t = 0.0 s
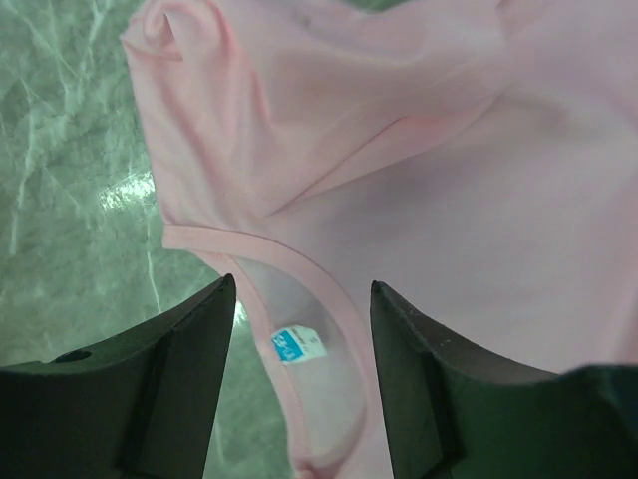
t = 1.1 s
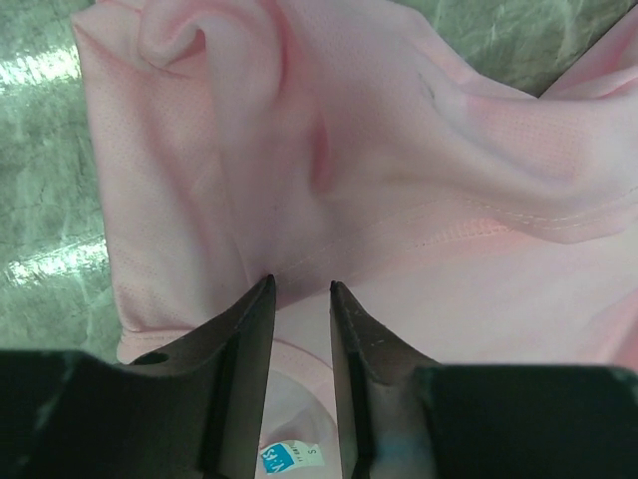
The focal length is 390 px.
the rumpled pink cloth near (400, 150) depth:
110 millimeters
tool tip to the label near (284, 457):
95 millimeters
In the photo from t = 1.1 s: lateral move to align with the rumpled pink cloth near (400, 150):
right 29 millimeters
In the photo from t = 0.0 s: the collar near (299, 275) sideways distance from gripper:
left 5 millimeters
